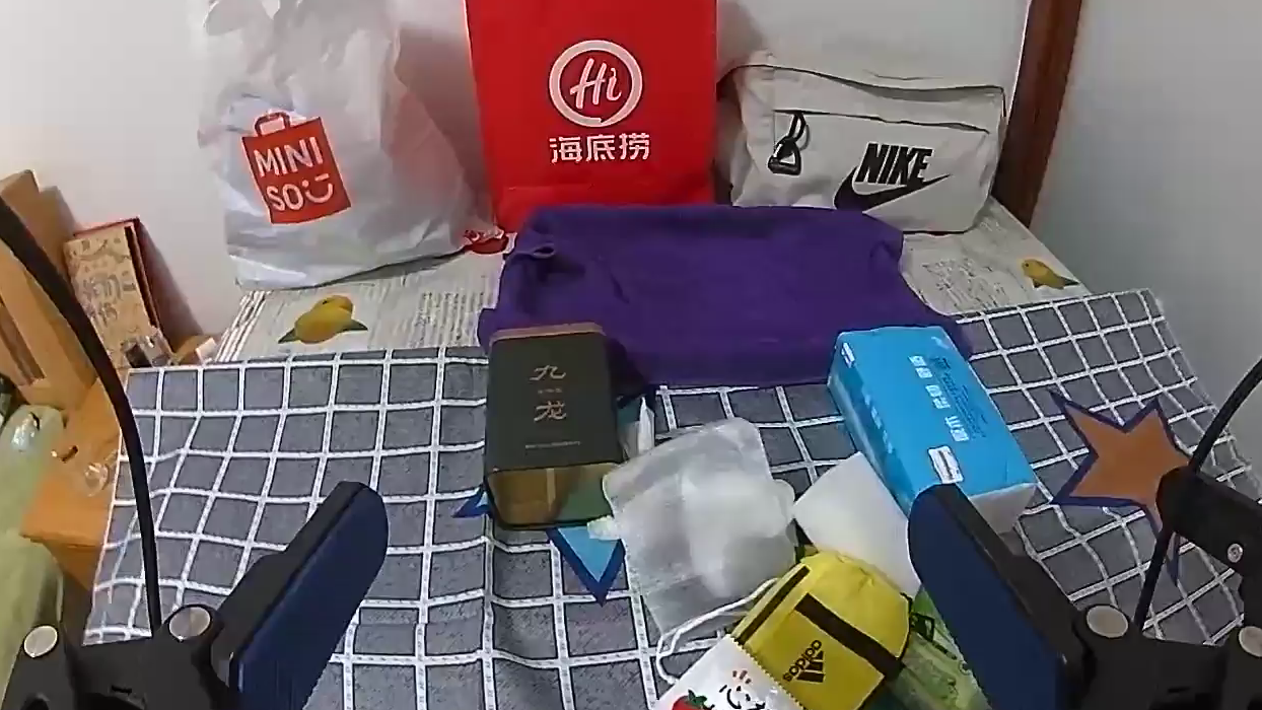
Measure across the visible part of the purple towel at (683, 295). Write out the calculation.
Actual size ≈ 34.4 cm
Opposite edges: (498, 295), (916, 295)
Apparent size = 916 − 498 = 418 px
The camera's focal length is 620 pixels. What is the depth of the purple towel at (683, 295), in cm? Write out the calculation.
Distance from the camera = focal length × actual size / apparent size = 620 × 34.4 / 418 = 51.0 cm
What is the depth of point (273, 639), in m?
0.065
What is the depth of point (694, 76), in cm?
54.8
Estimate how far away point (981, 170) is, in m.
0.626
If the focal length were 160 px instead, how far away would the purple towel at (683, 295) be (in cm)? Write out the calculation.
Distance from the camera = focal length × actual size / apparent size = 160 × 34.4 / 418 = 13.2 cm
